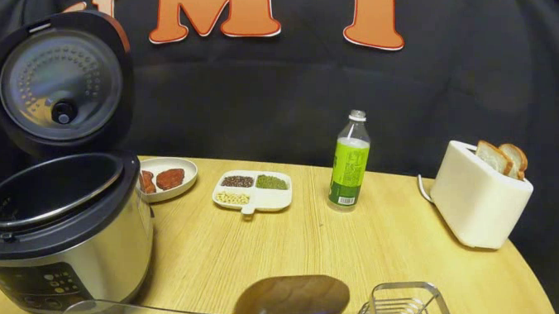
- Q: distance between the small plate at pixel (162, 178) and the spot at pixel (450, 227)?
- The distance is about 642 mm.
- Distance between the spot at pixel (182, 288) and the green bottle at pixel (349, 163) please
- ~361 mm
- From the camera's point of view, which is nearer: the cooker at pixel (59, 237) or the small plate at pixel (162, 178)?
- The cooker is in front.
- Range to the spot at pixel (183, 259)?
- About 345 mm.
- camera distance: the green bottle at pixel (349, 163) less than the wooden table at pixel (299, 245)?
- No
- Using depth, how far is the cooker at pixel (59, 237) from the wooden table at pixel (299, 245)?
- My estimate is 335 mm.
